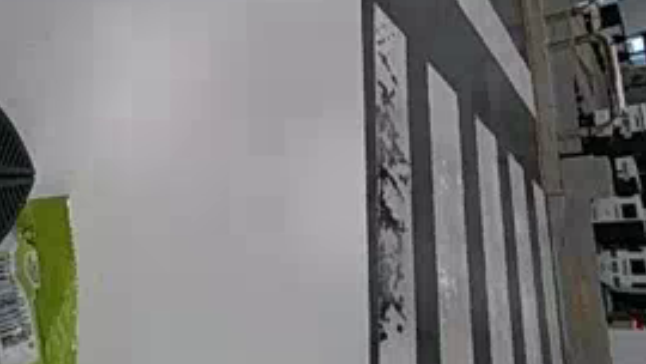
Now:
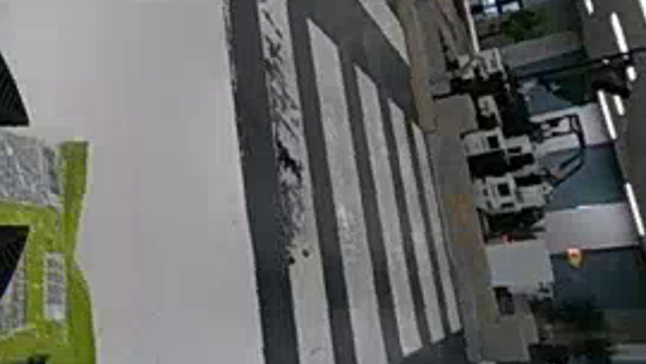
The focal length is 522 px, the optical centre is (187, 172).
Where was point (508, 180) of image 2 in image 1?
[645, 257]
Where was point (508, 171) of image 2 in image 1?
[645, 245]
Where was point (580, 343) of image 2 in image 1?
out of view
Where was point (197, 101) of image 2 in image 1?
[322, 247]
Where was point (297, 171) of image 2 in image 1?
[399, 232]
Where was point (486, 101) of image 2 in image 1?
[625, 163]
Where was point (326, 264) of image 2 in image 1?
[421, 341]
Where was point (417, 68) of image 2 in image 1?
[545, 122]
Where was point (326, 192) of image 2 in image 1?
[429, 257]
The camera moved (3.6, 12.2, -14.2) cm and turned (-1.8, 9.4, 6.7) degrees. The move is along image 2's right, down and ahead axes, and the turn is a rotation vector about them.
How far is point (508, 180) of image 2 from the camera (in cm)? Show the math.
Same point in image 1: (645, 257)
Lens distortion: small
Without the rotation = (645, 257) rotated by (1.8, -9.4, -6.7) degrees = (515, 189)
Disparity in y = 189 - 180 = 9 px, too small to triangulate
Depth by eye: about 795.9 cm
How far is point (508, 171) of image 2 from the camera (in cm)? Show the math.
Same point in image 1: (645, 245)
Lens distortion: small
Without the rotation = (645, 245) rotated by (1.8, -9.4, -6.7) degrees = (514, 178)
Disparity in y = 178 - 171 = 7 px, too small to triangulate
Depth by eye: about 805.9 cm
